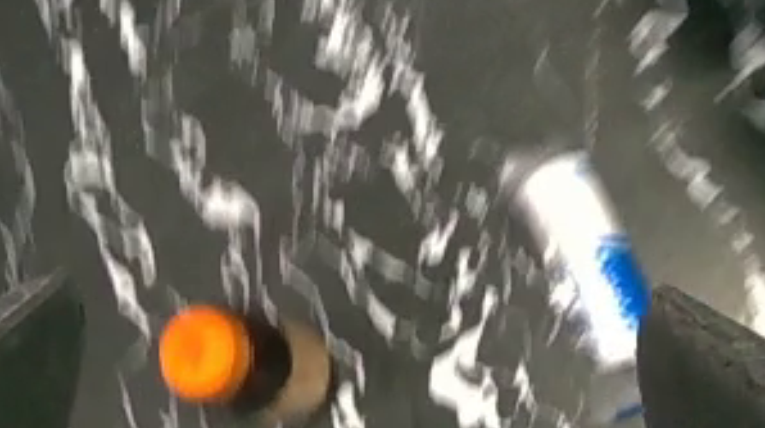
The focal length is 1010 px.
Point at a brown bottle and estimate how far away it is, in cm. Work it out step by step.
Location: (240, 362)
Edges: (234, 406), (256, 317)
Apparent span = sqrt((256 - 234)^2 + (406 - 317)^2) = 92 px
Physical span: about 3.4 cm
Depth = focal length * physical span / apparent span = 1010 * 3.4 / 92 = 37.3 cm
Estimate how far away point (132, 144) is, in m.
0.50
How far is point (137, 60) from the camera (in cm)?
50.9
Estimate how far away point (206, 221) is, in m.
0.47
